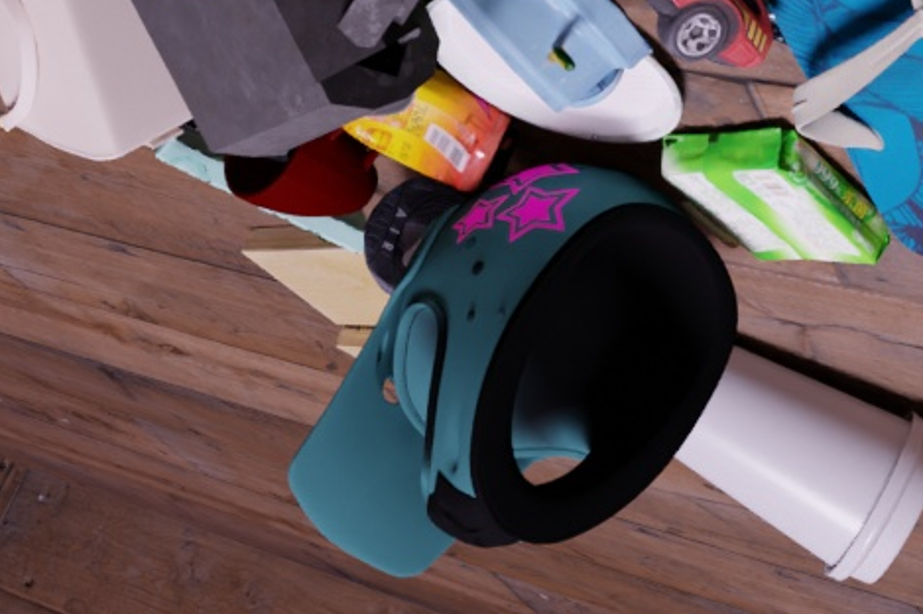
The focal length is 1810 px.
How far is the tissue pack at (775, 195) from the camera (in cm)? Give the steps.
Endpoints: (702, 131), (860, 265)
True size ~ 11.9 cm
Size in the image = sqrt((860 - 702)**2 + (265 - 131)**2) = 207 px
Depth = focal length * true size / size in the image = 1810 * 11.9 / 207 = 104.1 cm
